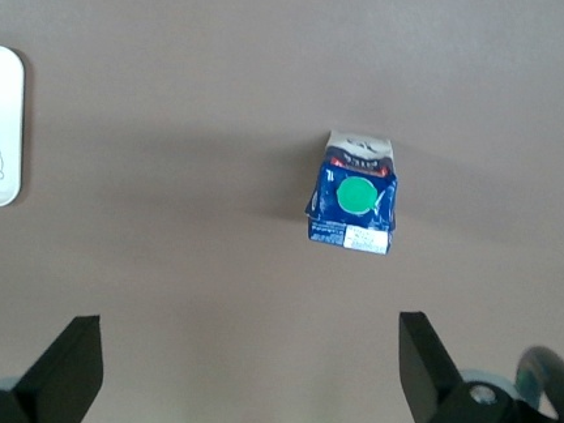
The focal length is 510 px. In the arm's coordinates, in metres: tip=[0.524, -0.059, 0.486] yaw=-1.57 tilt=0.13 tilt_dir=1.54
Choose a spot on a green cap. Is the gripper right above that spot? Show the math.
Green cap: pixel (357, 195)
Where the gripper would land: (323, 142)
Offset right in the picture: about 0.040 m
Offset up in the picture: about -0.024 m
Picture right, in the arm's axes = (cos(yaw), sin(yaw)) = (cos(-1.57), sin(-1.57)) = (0.001, -1.000)
Picture up, in the arm's axes = (-sin(yaw), cos(yaw)) = (1.000, 0.001)
Move = offset right * picture right + offset up * picture up = 0.040 * (0.001, -1.000) + (-0.024) * (1.000, 0.001) = (-0.024, -0.040) m
New position = tip + move = (0.524, -0.059) + (-0.024, -0.040) = (0.500, -0.099) m
Distance to move = sqrt((-0.024)^2 + (-0.040)^2) = 0.047 m
Lined up (within 0.02 m)? 0.047 >= 0.02, so no
